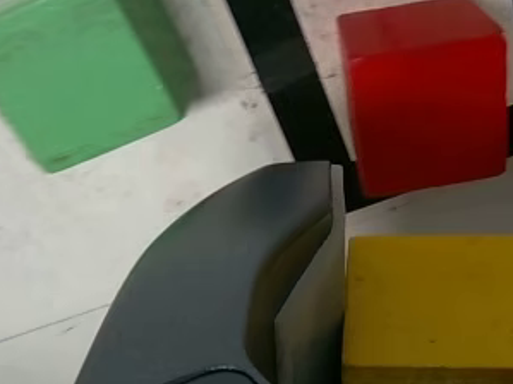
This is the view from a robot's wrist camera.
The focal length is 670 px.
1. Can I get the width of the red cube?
41 mm.
